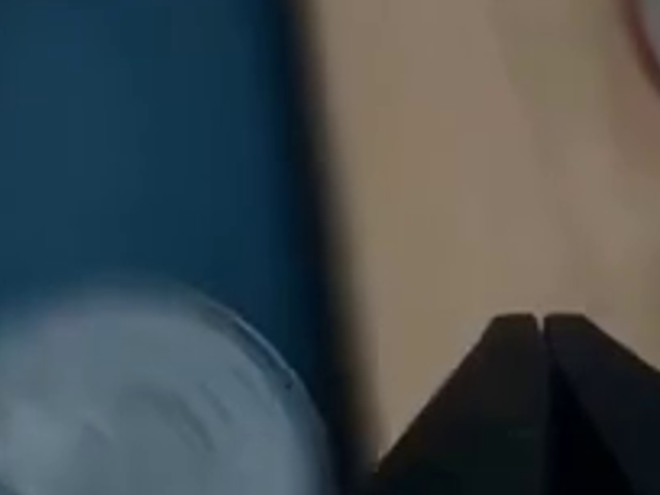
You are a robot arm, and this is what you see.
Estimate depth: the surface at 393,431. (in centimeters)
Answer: 23.5
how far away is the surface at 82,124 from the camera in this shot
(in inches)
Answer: 10.4
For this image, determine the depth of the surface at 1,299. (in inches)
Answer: 9.8
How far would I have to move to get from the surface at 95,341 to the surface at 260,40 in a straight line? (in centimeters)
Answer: 10.5
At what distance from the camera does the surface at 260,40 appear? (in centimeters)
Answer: 29.0
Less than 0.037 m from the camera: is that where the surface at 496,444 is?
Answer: No
